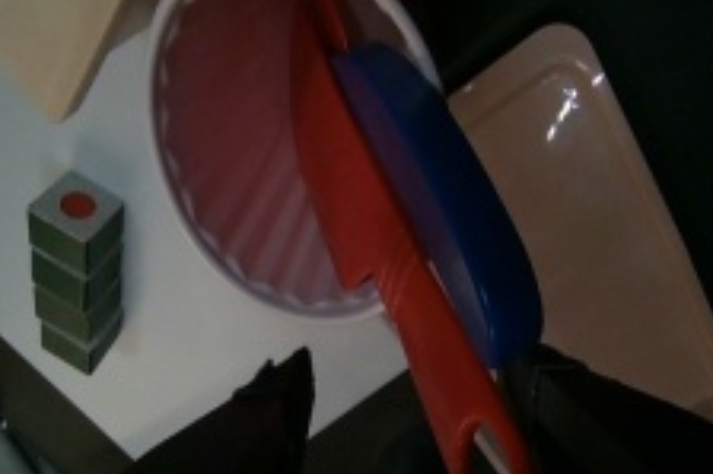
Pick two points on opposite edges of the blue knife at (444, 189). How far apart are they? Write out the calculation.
Real size ≈ 9.2 cm
Edge pixels: (370, 43), (524, 346)
Apparent size = √((524 − 370)² + (346 − 43)²) = 340 px
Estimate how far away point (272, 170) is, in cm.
21.9
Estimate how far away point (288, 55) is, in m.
0.23
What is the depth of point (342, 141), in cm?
18.9
